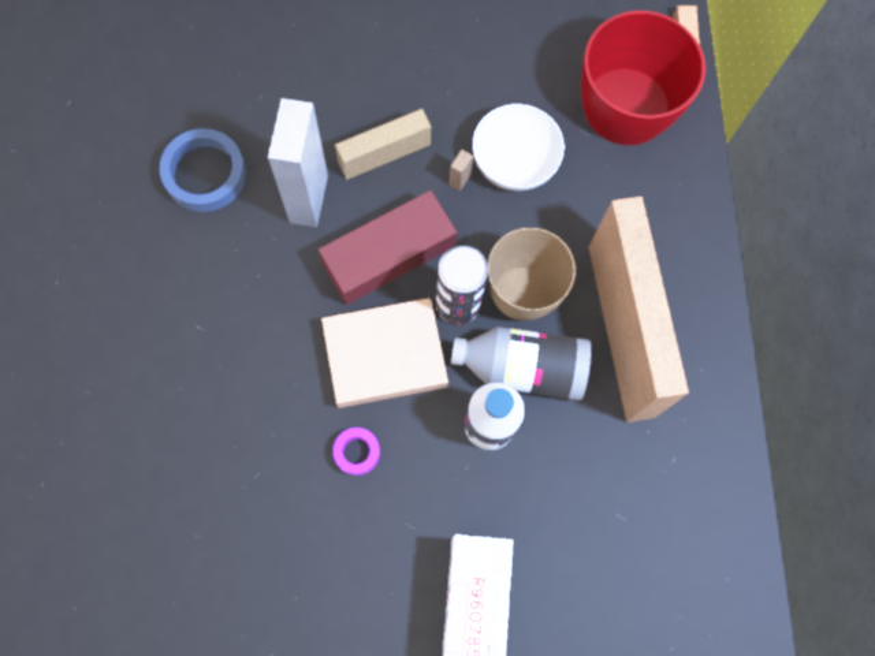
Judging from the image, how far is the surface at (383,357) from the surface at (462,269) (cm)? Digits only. 15.4
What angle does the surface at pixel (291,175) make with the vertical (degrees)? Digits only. 0
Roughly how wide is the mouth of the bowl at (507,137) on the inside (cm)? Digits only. 10.8
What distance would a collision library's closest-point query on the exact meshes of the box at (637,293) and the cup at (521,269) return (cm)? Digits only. 4.3
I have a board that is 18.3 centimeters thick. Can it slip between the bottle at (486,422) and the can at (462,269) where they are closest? no
